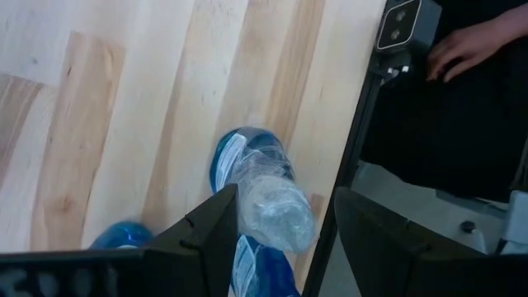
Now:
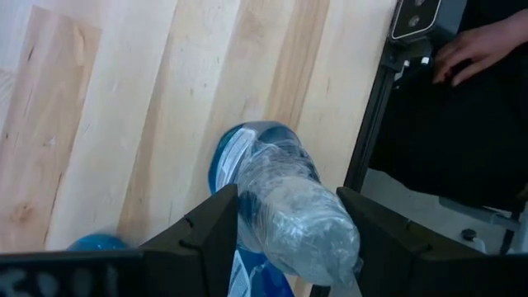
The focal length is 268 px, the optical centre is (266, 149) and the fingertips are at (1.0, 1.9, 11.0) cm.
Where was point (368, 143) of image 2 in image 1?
[358, 141]
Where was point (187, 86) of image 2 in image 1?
[199, 93]
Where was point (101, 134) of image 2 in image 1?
[127, 137]
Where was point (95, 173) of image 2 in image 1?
[122, 171]
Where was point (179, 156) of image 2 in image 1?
[193, 154]
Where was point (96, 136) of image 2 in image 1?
[123, 139]
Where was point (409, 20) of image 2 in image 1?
[392, 33]
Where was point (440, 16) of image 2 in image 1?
[417, 31]
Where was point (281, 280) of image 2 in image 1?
[280, 255]
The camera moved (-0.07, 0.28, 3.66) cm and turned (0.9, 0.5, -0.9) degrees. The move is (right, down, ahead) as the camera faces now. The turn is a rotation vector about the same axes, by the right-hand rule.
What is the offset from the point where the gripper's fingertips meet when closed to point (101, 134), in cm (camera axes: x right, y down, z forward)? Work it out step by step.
In image 1: (127, 137)
Lens distortion: small
With the camera's turn undone = (127, 137) rotated by (-0.9, -0.5, 0.9) degrees = (124, 139)
Shift in x = 124 − 101 = 23 px
Pixels from centre = 124 − 266 = -142 px
Depth = (focal length × move right − pixels from centre × move ahead) / shift = (268 × (-0.07) − (-142) × 3.66) / 23 = (-18.76 − (-519.72)) / 23 = 500.96 / 23 = 21.8 cm
Right of the camera = (x − centre x) × depth / focal length = (101 − 266) × 21.8 / 268 = -13.4 cm
Down from the camera = (y − centre y) × depth / focal length = (134 − 149) × 21.8 / 268 = -1.2 cm
Offset = (right, down, depth) − fingertips = (-13.4, -1.2, 21.8) − (1.0, 1.9, 11.0) = (-14.4, -3.1, 10.8) cm
Is that point where the fingertips would close? no
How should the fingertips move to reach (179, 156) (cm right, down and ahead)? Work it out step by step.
In image 1: (193, 154)
Lens distortion: small
With the camera's turn undone = (193, 154) rotated by (-0.9, -0.5, 0.9) degrees = (190, 157)
Shift in x = 190 − 179 = 11 px
Pixels from centre = 190 − 266 = -76 px
Depth = (focal length × move right − pixels from centre × move ahead) / shift = (268 × (-0.07) − (-76) × 3.66) / 11 = (-18.76 − (-278.16)) / 11 = 259.4 / 11 = 23.6 cm
Right of the camera = (x − centre x) × depth / focal length = (179 − 266) × 23.6 / 268 = -7.7 cm
Down from the camera = (y − centre y) × depth / focal length = (156 − 149) × 23.6 / 268 = 0.6 cm
Offset = (right, down, depth) − fingertips = (-7.7, 0.6, 23.6) − (1.0, 1.9, 11.0) = (-8.7, -1.3, 12.6) cm
Is that point where the fingertips would close? no
